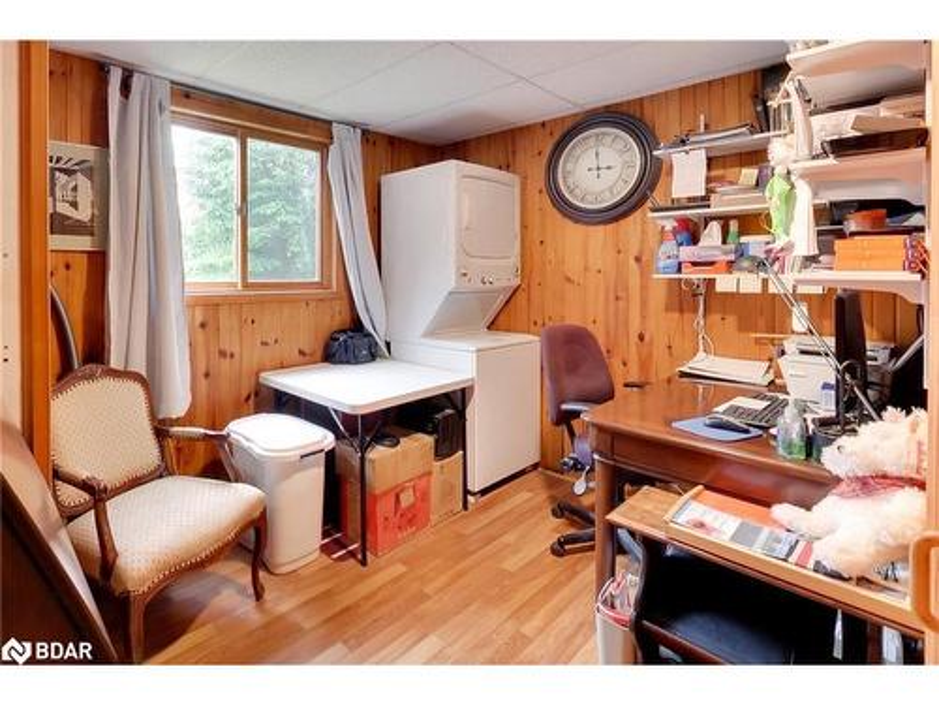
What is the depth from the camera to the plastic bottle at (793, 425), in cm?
129.2
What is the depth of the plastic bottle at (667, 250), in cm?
251.0
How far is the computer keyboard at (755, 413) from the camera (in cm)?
165.5
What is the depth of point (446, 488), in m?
2.68
